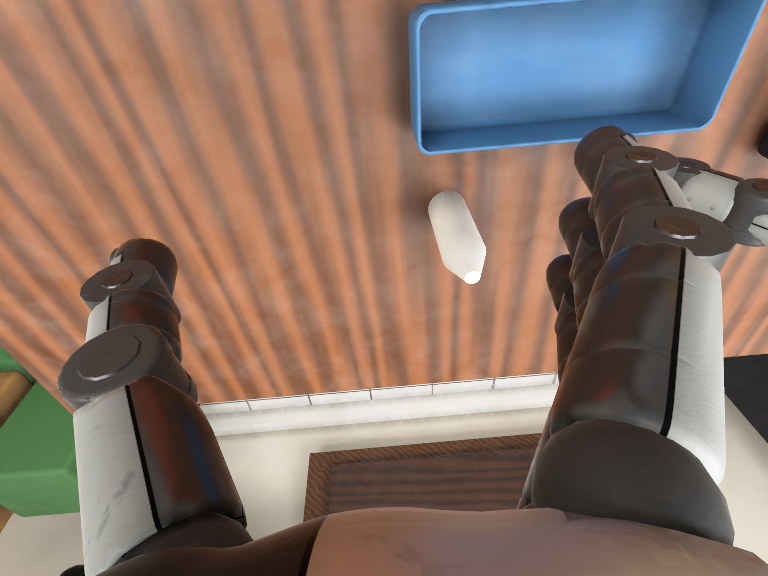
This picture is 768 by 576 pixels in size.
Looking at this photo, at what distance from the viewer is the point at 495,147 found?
0.292 metres

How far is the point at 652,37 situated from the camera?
0.961 ft

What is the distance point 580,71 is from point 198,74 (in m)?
0.295

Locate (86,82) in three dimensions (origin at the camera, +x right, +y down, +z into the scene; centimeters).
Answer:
(-22.5, -15.5, 29.4)

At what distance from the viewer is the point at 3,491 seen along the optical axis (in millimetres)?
1134

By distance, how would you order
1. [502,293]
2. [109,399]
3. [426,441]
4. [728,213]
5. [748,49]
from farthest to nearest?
[426,441] → [502,293] → [748,49] → [728,213] → [109,399]

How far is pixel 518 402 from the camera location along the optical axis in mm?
1870

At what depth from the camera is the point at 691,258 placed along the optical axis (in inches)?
2.49

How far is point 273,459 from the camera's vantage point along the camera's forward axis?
1.799 meters

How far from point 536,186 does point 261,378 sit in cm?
41.1

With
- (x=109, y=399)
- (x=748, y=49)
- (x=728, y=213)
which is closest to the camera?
(x=109, y=399)

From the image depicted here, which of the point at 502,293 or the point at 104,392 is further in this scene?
the point at 502,293

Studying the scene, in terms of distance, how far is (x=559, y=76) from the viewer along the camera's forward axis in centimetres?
30.6

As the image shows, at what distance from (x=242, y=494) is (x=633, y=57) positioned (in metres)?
1.929

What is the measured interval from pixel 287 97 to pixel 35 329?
0.407 m

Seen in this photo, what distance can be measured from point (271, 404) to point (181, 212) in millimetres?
1708

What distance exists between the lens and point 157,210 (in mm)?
363

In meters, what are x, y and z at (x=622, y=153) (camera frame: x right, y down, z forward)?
(0.060, -0.034, 0.098)

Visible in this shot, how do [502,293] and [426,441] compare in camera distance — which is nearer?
[502,293]

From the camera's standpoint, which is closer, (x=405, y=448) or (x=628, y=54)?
(x=628, y=54)

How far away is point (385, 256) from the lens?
41.1 cm

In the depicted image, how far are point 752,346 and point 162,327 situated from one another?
722mm

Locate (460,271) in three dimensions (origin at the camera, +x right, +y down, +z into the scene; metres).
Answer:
(0.058, -0.013, 0.296)
